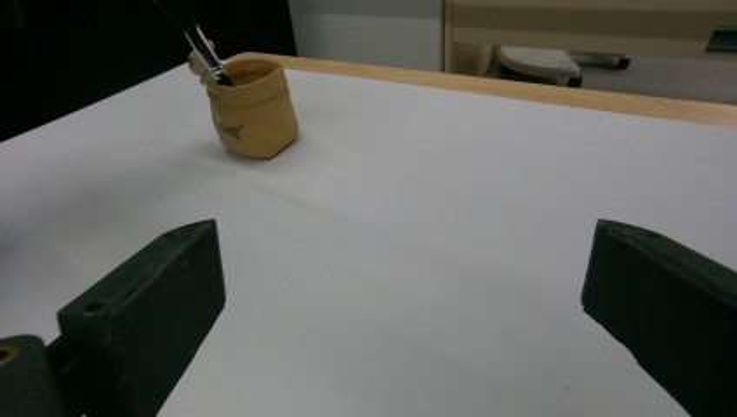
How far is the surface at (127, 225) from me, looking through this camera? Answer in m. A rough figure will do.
0.32 m.

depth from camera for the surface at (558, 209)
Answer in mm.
277 mm.

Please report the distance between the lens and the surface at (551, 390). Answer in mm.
181 mm.

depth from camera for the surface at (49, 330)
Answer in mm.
241 mm.

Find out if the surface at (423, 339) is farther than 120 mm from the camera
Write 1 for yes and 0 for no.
1

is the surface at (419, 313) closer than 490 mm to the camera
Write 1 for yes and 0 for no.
1

